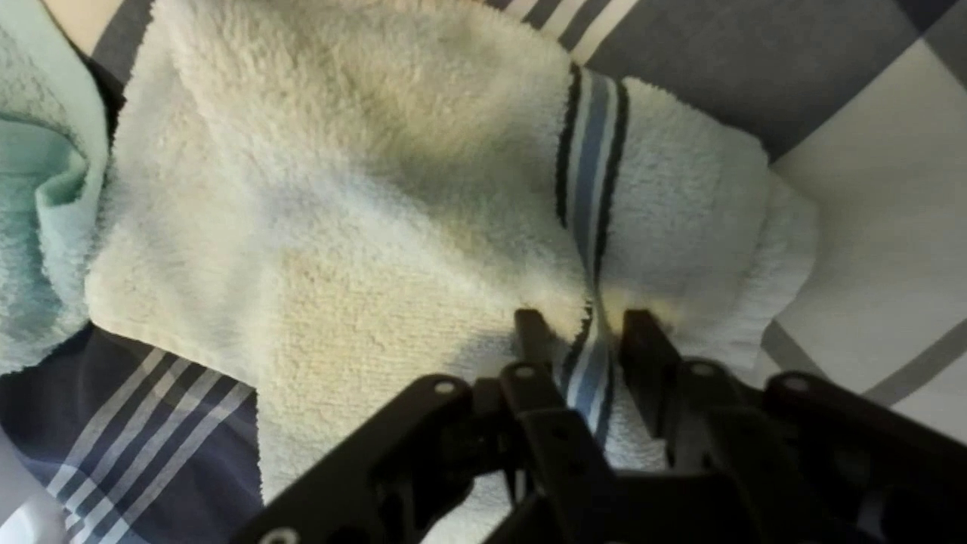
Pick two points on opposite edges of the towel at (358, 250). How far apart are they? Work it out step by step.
Actual size ~ 21.2 cm
Edges: (99, 250), (813, 250)
Size in the image = 813 - 99 = 714 px
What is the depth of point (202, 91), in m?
0.145
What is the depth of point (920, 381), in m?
0.173
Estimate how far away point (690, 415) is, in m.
0.117
